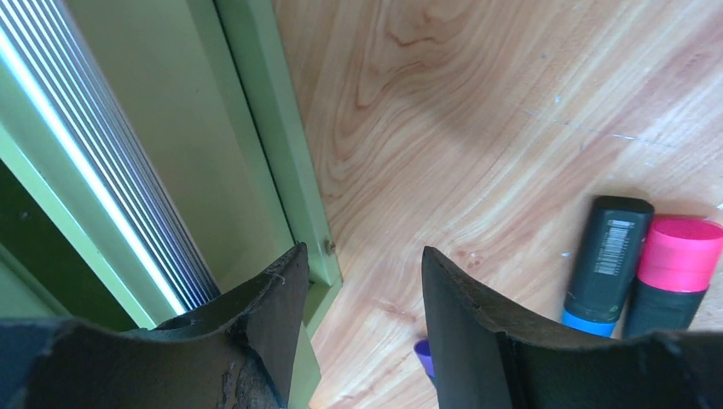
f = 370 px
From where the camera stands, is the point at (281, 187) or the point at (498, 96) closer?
The point at (498, 96)
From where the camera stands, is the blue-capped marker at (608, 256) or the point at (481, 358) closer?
The point at (481, 358)
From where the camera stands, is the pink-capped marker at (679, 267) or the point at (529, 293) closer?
The pink-capped marker at (679, 267)
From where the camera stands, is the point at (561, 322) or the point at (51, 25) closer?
The point at (51, 25)
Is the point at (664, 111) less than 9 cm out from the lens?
Nope
